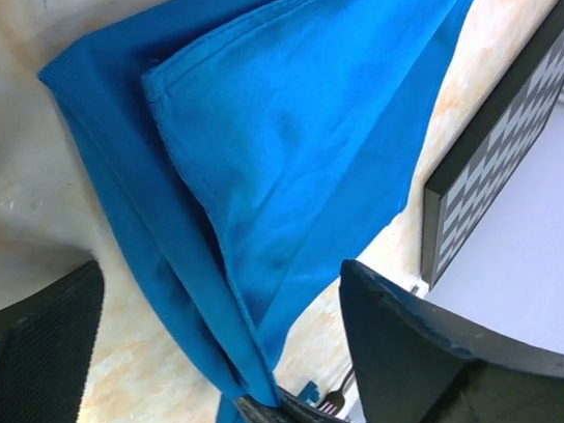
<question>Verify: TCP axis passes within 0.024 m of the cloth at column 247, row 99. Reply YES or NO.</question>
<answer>NO.</answer>
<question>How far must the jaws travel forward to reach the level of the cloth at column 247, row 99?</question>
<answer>0.04 m.</answer>
